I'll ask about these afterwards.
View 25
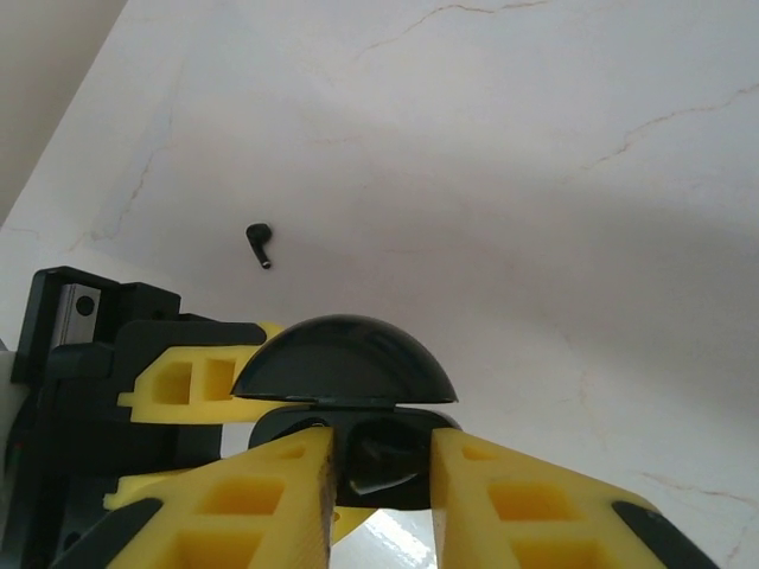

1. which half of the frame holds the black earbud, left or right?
Left.
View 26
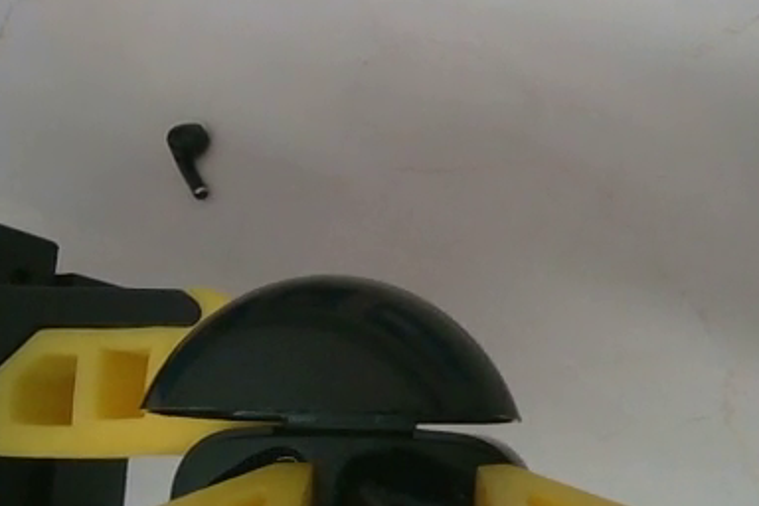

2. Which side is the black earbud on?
Left.
